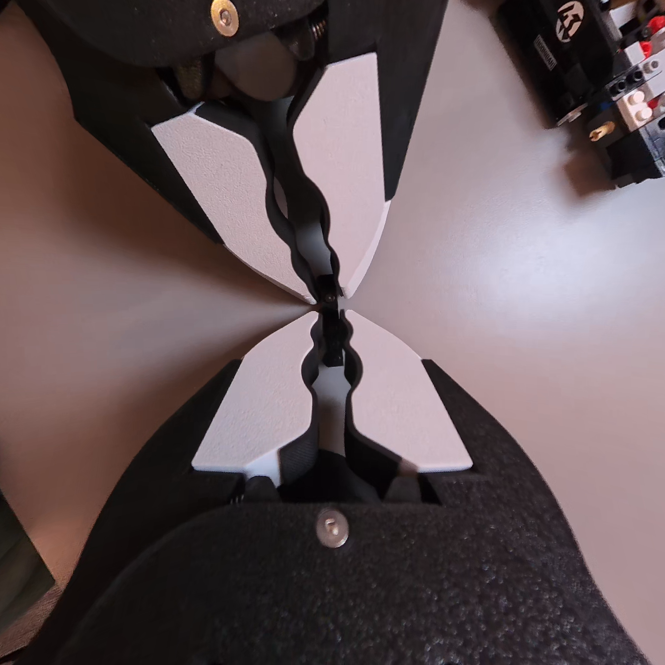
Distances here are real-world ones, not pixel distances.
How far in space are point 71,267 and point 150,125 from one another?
12.0cm

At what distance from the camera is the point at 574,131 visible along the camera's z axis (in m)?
0.15

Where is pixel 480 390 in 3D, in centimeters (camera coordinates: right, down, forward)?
(8.5, 3.3, 15.9)

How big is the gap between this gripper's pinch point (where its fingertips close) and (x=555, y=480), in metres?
0.16

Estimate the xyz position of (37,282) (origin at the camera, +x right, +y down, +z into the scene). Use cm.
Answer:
(-16.3, -2.7, 15.4)

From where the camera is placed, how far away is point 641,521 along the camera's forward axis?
16.4 centimetres

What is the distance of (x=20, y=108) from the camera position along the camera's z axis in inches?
5.81

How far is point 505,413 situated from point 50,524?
0.27 meters

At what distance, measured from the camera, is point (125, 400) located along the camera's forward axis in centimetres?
15.9

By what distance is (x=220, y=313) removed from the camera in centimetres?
15.6

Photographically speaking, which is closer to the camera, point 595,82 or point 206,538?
point 206,538

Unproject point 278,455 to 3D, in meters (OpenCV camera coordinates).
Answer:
(-0.013, 0.029, 0.066)

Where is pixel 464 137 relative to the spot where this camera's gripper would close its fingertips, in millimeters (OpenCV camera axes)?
(71, -96, 5)

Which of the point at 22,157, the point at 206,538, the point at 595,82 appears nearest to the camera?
the point at 206,538

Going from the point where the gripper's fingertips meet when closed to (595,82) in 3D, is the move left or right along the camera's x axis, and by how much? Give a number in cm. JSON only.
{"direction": "right", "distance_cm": 12.2}

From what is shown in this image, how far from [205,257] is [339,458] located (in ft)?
0.44

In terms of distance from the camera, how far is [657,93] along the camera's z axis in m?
0.12

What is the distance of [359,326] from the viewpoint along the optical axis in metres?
0.11

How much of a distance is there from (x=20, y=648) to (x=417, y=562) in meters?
0.40

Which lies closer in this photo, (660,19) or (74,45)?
(74,45)

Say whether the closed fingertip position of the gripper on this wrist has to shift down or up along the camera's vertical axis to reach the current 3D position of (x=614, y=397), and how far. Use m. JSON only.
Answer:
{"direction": "down", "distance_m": 0.045}

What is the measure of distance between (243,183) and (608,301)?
0.645ft

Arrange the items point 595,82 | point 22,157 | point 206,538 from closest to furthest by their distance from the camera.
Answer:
point 206,538 → point 595,82 → point 22,157

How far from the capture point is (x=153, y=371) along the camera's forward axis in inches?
6.23

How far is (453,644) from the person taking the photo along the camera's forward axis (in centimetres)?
3.8

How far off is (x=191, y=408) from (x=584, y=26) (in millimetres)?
221
